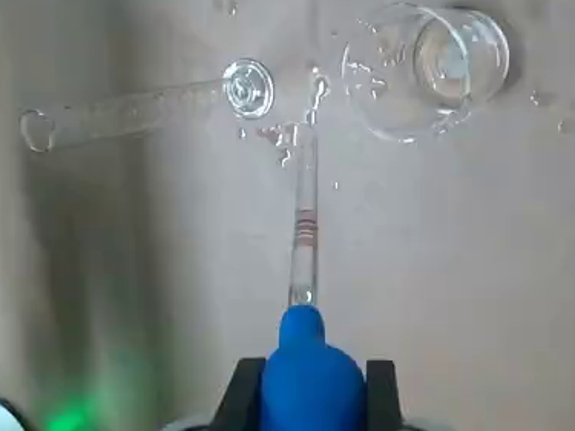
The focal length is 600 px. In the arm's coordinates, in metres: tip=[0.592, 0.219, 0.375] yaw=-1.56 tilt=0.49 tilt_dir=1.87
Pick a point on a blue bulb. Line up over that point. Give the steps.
Blue bulb: pixel (312, 416)
Where the gripper would land: (553, 141)
Error right in the image ~ 0.011 m (as if seen from straight overhead; perspective puts the point's pixel left of the landing spot)
Error up in the image ~ 0.010 m (as if seen from straight overhead; perspective puts the point's pixel below the landing spot)
Image right, in the arm's axes = (cos(yaw), sin(yaw)) = (cos(-1.56), sin(-1.56)) = (0.011, -1.000)
Image up, in the arm's axes = (-sin(yaw), cos(yaw)) = (1.000, 0.011)
Move = error right * image right + error up * image up = 0.011 * (0.011, -1.000) + 0.010 * (1.000, 0.011) = (0.010, -0.011) m
Target = tip + move = (0.592, 0.219) + (0.010, -0.011) = (0.602, 0.208) m
Length of the move = sqrt(0.010**2 + (-0.011)**2) = 0.015 m
Lined up before moving (within 0.02 m)? 0.015 < 0.02, so yes
